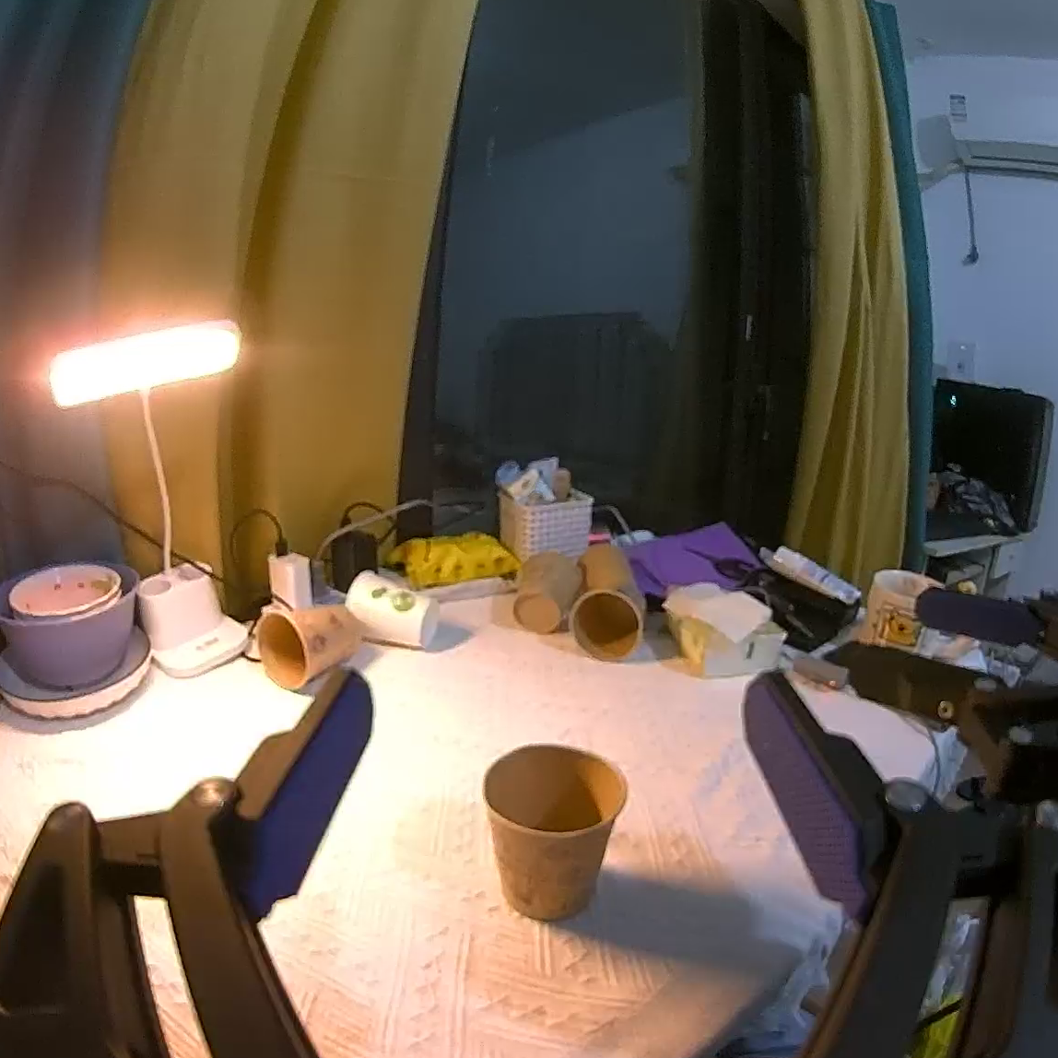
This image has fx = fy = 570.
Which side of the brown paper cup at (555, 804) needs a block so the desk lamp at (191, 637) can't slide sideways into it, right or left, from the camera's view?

left

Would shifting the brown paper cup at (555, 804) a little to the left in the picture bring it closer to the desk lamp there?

yes

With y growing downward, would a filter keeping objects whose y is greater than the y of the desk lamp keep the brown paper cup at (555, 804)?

yes

